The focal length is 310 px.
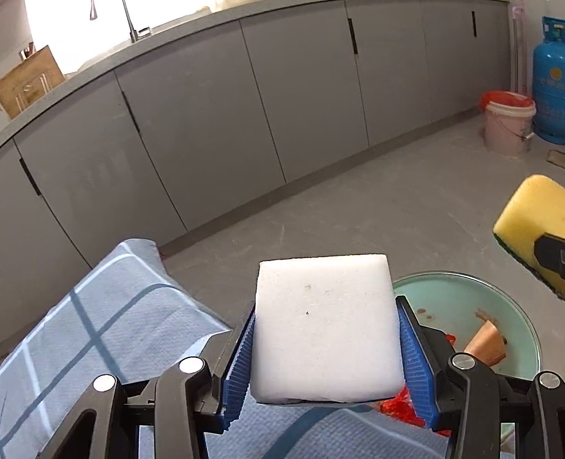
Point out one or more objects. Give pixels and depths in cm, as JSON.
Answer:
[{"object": "white foam block", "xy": [325, 325], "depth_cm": 10.4}, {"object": "table", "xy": [129, 316], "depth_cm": 26.7}]

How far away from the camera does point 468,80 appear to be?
1.27m

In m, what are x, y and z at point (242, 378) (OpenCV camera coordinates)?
(-0.014, 0.047, 0.089)

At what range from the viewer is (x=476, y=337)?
0.28m

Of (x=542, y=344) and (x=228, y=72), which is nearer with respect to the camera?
(x=542, y=344)

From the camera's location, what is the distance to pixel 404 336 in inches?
3.66

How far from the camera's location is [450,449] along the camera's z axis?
0.05m

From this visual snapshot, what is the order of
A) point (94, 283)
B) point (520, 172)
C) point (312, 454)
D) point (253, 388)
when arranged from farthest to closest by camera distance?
point (520, 172) > point (94, 283) > point (312, 454) > point (253, 388)

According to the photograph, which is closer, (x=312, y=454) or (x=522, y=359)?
(x=312, y=454)

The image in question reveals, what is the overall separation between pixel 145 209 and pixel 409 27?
1.27 meters

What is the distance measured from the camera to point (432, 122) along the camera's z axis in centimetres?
132.9

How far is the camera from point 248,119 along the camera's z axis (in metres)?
1.01

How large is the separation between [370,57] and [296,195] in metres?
0.64

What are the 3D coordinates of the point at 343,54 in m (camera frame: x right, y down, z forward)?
(0.209, -0.655, 0.999)

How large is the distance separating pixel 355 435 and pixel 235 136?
1004 millimetres

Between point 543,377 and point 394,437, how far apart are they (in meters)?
0.12

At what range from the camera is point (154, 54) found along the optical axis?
77.6 cm

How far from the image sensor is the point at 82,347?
0.811 feet
